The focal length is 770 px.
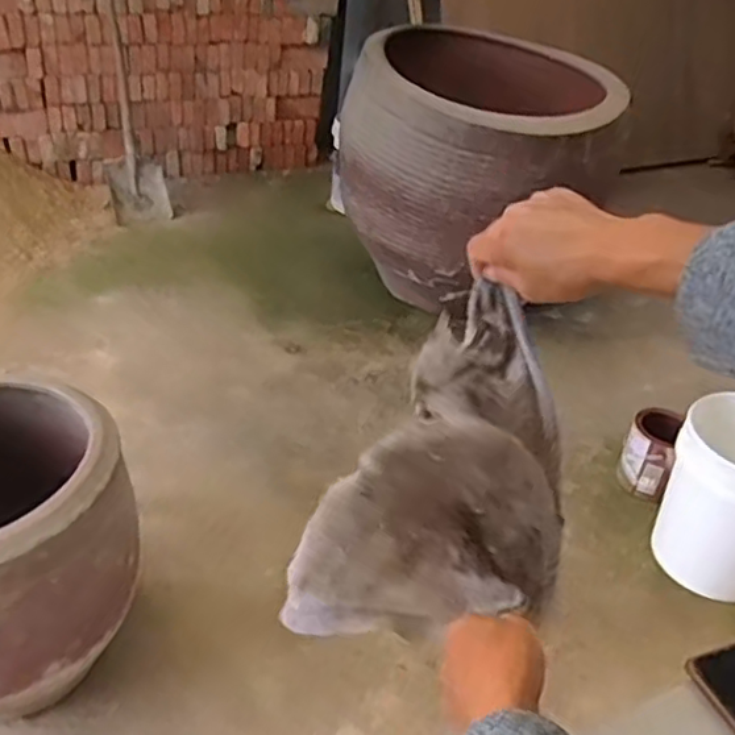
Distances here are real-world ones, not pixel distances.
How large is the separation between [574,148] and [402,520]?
177.5cm

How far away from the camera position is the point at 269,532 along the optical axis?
180.7cm

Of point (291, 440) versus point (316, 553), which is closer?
point (316, 553)

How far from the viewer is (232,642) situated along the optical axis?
1544 mm

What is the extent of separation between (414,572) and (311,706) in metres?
1.042

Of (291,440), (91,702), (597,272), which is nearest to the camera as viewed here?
(597,272)

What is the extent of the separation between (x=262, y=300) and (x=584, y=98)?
4.261 ft

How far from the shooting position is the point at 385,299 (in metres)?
2.692

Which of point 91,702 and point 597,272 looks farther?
point 91,702

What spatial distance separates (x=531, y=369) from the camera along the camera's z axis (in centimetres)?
58.6

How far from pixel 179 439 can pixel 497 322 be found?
1.529 meters

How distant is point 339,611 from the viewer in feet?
1.700

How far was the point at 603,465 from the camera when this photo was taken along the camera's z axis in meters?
2.068

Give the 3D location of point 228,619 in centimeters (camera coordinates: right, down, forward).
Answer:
(-28.7, 52.0, 157.9)

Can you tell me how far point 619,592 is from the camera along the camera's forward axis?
66.03 inches

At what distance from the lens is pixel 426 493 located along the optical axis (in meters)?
0.529

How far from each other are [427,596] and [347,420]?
1.594m

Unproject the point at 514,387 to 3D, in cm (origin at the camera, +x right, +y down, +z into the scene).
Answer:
(11.2, 1.6, 58.4)

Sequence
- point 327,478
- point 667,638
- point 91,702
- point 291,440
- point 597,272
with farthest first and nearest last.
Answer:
point 291,440 > point 327,478 > point 667,638 > point 91,702 > point 597,272

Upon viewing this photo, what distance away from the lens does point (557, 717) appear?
4.601 ft

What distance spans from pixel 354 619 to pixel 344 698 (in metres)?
1.042

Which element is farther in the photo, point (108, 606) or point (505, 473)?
point (108, 606)

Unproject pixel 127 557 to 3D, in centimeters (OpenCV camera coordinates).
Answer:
(-38.9, 30.8, 123.9)
